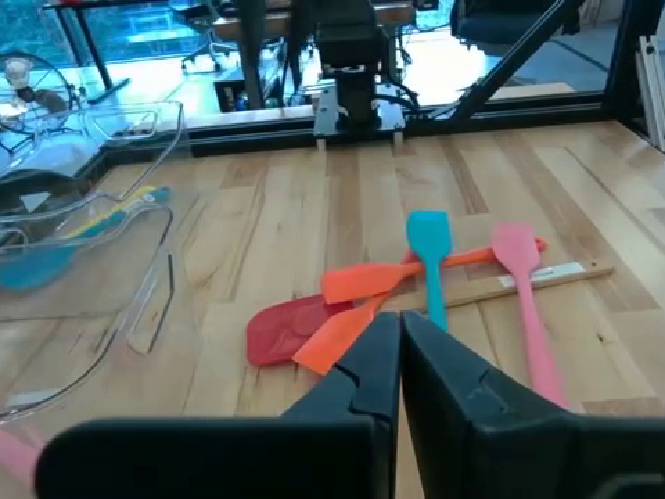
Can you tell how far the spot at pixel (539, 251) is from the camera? Estimated at 15.2 inches.
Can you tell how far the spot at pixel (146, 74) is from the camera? Estimated at 154.1 inches.
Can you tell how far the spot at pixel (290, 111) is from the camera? Estimated at 28.9 inches.
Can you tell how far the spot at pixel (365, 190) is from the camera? Estimated at 20.5 inches.
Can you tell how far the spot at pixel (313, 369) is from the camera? Estimated at 11.5 inches.
